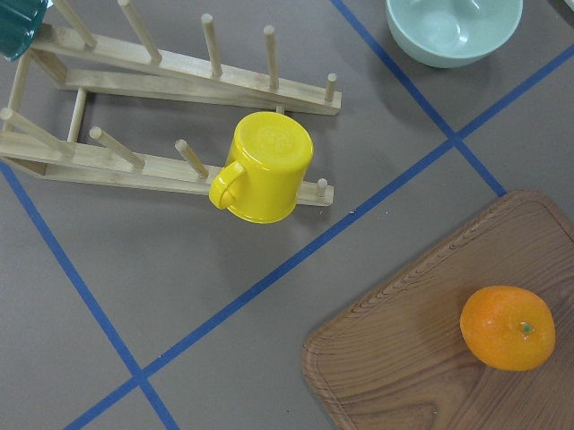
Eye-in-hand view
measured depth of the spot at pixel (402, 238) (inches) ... 16.7
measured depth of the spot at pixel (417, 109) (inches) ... 17.8
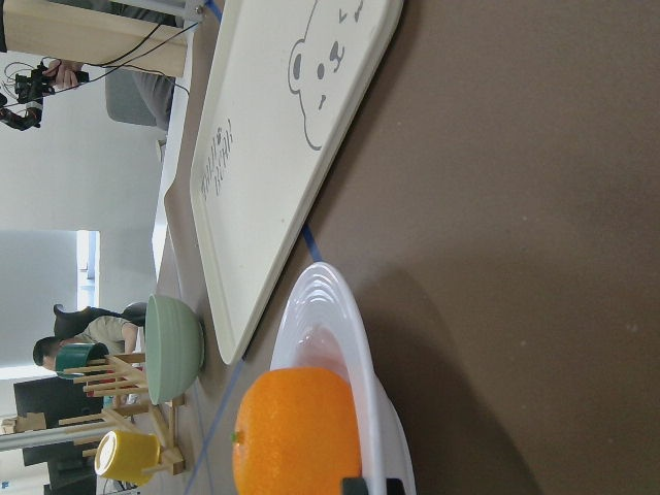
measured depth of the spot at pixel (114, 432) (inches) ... 27.7
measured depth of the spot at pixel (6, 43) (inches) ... 42.8
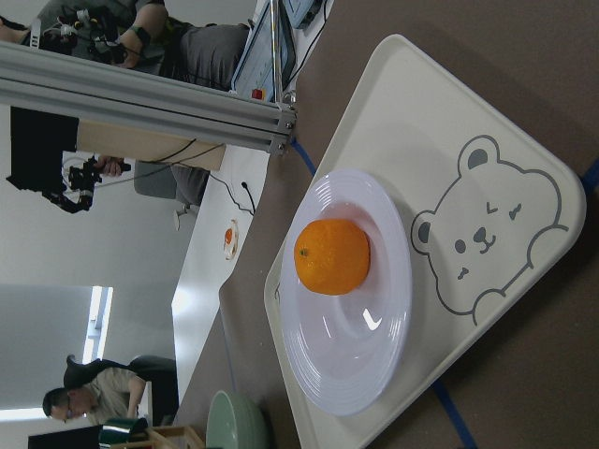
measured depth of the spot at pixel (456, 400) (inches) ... 11.8
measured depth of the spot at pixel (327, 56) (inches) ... 20.7
